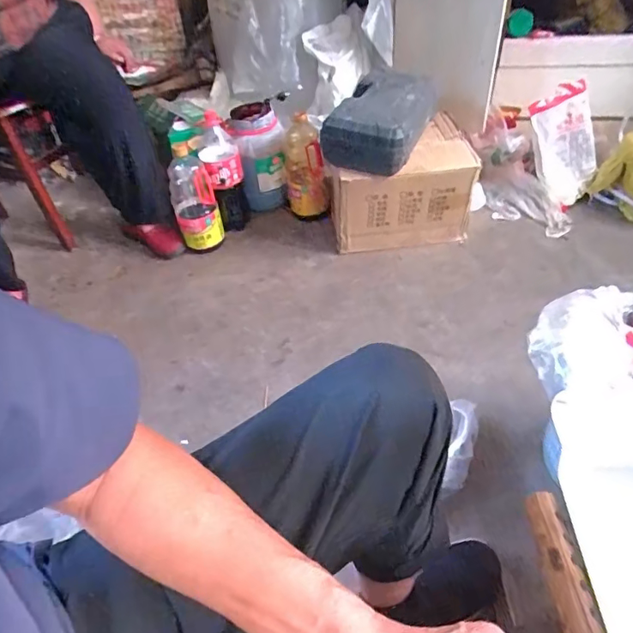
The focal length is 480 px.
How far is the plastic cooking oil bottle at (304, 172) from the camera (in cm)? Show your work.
Edges: (296, 113), (313, 218)
Actual size ~ 28.4 cm
Apparent size = sqrt((313 - 296)**2 + (218 - 113)**2) = 106 px
Depth = focal length * actual size / apparent size = 480 * 28.4 / 106 = 128.6 cm
